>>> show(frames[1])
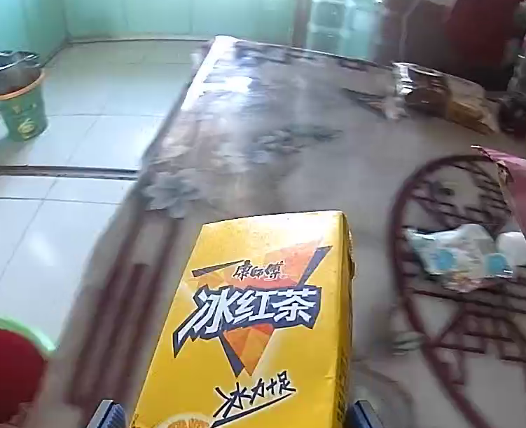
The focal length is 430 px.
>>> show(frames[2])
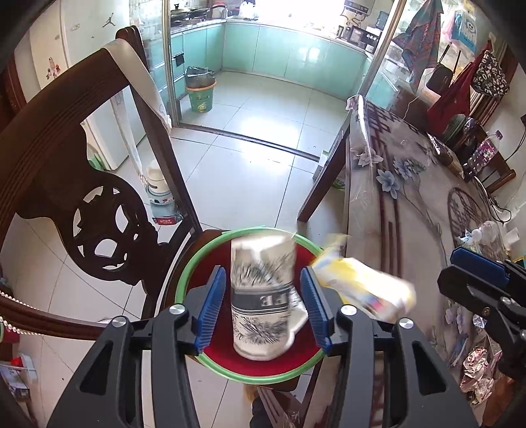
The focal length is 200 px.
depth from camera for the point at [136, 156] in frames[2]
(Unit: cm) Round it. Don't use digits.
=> Thirty-five centimetres
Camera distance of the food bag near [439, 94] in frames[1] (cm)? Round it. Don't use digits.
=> Fifty-four centimetres
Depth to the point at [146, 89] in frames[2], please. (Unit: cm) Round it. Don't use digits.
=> Twenty-two centimetres
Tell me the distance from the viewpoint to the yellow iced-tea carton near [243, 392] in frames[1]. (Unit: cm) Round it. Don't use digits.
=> Ten centimetres
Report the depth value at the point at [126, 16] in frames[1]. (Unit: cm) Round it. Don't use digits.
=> Two hundred forty-five centimetres
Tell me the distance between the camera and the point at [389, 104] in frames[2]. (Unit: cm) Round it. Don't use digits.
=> Eighty-seven centimetres
